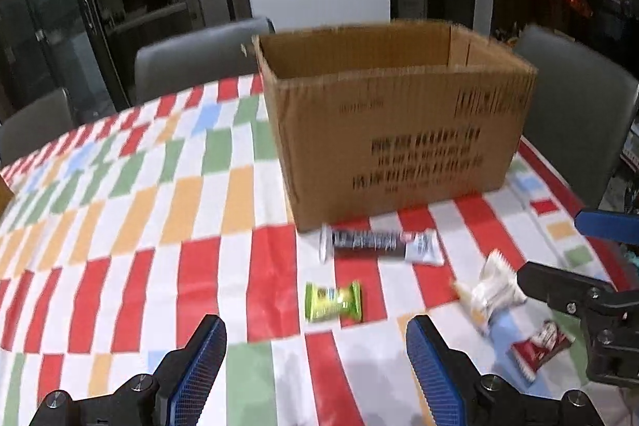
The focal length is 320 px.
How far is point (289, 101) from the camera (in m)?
0.191
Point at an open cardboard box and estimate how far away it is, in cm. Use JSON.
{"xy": [398, 129], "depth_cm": 22.4}
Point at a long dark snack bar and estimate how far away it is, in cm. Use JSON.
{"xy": [382, 244], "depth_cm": 26.3}
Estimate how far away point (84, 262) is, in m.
0.300
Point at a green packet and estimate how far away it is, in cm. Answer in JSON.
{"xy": [334, 301], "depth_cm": 23.5}
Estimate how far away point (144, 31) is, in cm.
240.6
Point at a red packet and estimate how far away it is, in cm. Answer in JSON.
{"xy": [541, 347], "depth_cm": 18.2}
